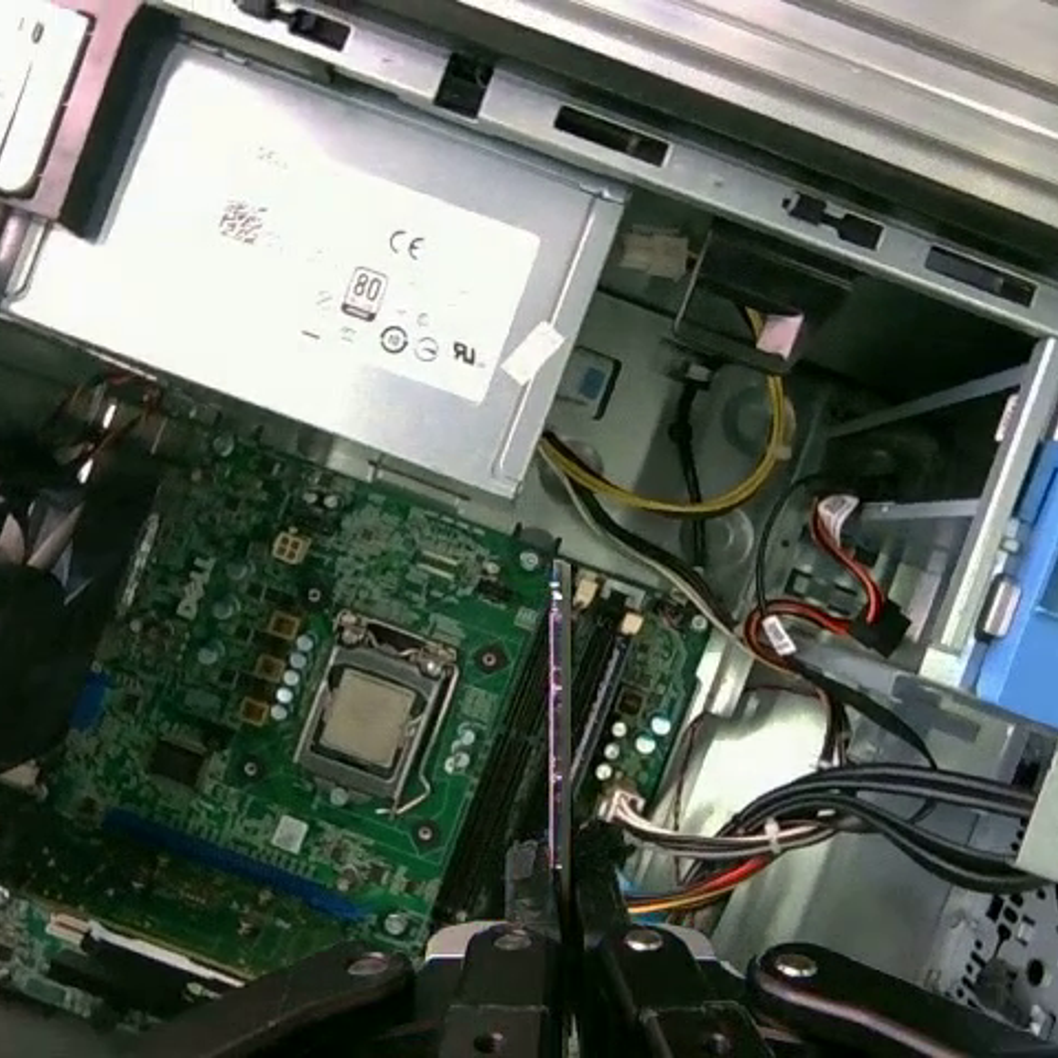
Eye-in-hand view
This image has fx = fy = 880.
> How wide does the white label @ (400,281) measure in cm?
4 centimetres
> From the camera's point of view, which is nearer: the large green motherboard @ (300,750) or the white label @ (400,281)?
the white label
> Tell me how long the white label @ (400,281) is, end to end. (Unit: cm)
8 centimetres
